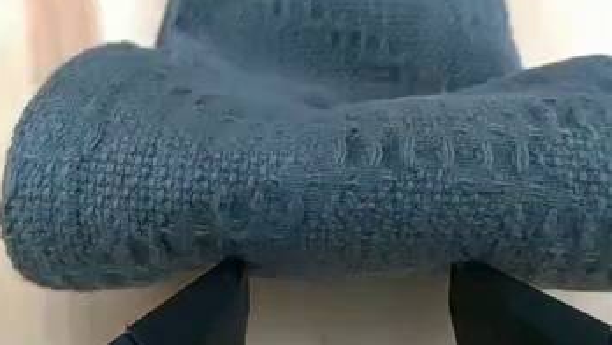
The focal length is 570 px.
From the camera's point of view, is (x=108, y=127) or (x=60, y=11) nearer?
(x=108, y=127)

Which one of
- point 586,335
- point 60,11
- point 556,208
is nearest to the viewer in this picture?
point 586,335

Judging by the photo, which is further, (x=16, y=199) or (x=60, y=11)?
(x=60, y=11)

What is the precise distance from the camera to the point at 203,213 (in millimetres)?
102

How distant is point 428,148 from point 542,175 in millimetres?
20

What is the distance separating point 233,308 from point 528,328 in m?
0.04

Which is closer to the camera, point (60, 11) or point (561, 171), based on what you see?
point (561, 171)

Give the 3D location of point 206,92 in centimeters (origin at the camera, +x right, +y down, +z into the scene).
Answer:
(-2.1, -1.7, 11.9)

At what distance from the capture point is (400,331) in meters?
0.14

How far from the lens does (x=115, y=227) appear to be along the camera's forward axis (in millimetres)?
103

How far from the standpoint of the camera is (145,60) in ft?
0.41

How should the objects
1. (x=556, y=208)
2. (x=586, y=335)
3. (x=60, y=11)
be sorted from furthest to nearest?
(x=60, y=11) → (x=556, y=208) → (x=586, y=335)

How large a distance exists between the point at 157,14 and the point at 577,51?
0.14 meters

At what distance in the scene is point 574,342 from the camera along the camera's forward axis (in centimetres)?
7.0

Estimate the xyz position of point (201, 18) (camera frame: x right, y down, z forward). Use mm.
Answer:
(-29, -43, 161)

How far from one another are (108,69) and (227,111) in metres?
0.03

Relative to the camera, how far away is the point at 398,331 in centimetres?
14.2

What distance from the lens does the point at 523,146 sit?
0.10 metres

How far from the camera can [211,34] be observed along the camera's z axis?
0.524 feet

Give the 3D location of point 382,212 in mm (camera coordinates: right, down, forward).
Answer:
(13, 7, 101)

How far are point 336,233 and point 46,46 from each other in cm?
13.4

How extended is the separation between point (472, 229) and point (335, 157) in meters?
0.03

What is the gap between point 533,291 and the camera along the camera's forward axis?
8.7cm
